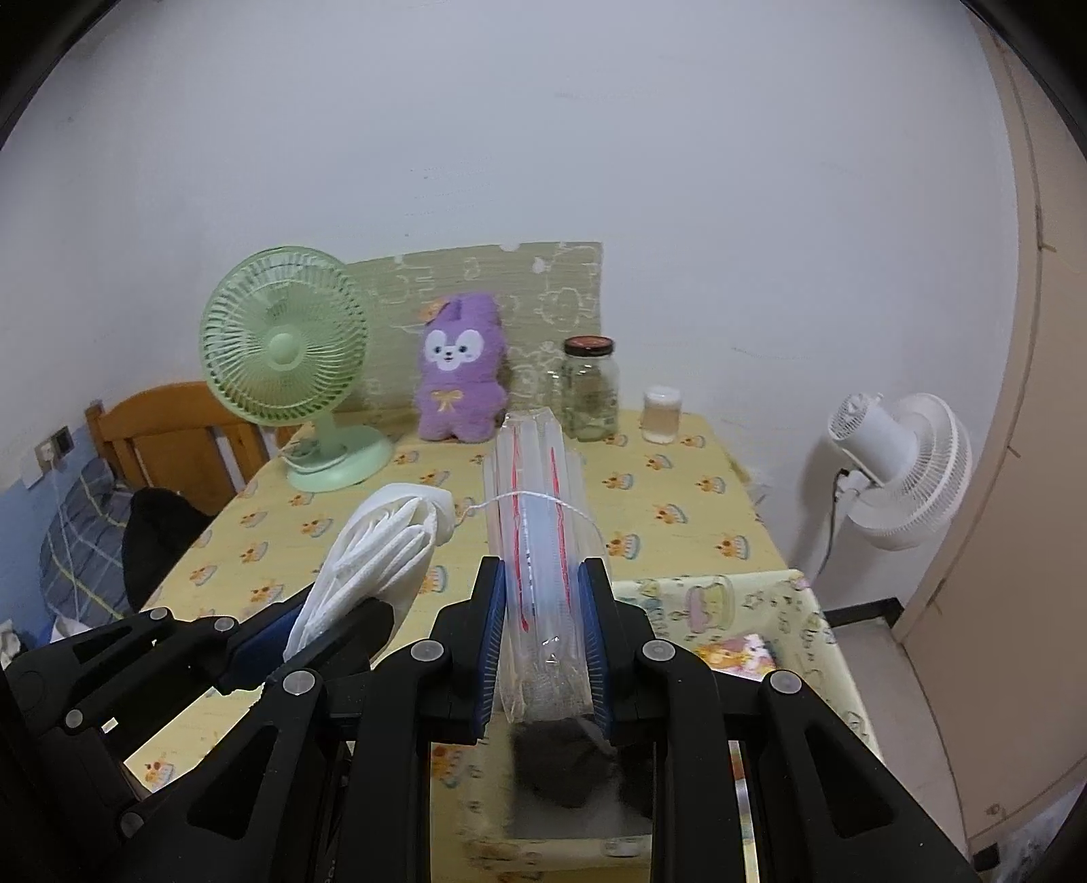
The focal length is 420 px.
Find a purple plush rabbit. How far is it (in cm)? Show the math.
Position in the image: (462, 371)
Endpoints: (418, 364), (500, 369)
Size in pixels = √((500 − 418)² + (369 − 364)²) = 82 px
Real size ≈ 12.3 cm
Distance from the camera = focal length × real size / size in pixels = 420 × 12.3 / 82 = 63.0 cm
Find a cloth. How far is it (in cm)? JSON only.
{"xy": [388, 544], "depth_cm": 11.7}
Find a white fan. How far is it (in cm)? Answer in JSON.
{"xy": [897, 462], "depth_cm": 49.2}
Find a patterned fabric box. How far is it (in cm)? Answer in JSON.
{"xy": [748, 598], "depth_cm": 23.2}
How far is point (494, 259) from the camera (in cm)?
58.7
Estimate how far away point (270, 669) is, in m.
0.10
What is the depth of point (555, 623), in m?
0.11
